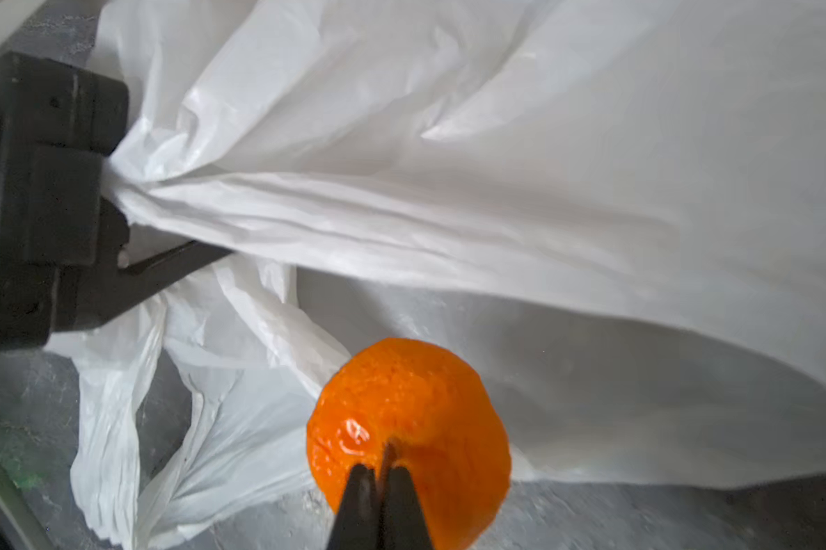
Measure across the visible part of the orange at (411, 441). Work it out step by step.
Actual span ≈ 4.9 cm
Opposite edges: (320, 395), (507, 489)
Apparent span = √((507 - 320)² + (489 - 395)²) = 209 px
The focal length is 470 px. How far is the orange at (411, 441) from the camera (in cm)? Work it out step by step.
Distance from the camera = focal length × actual span / apparent span = 470 × 4.9 / 209 = 11.0 cm
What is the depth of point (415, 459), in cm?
9.9
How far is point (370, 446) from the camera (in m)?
0.102
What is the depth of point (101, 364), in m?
0.175
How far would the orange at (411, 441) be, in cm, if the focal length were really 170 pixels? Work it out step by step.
Distance from the camera = focal length × actual span / apparent span = 170 × 4.9 / 209 = 4.0 cm
